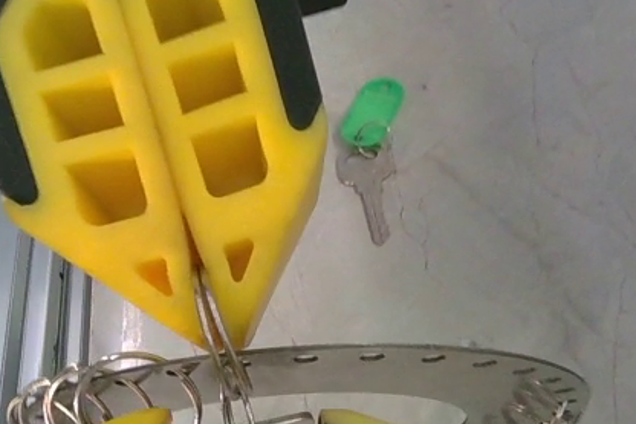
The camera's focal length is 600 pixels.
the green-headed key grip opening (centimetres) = 2.4
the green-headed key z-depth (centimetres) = 29.7
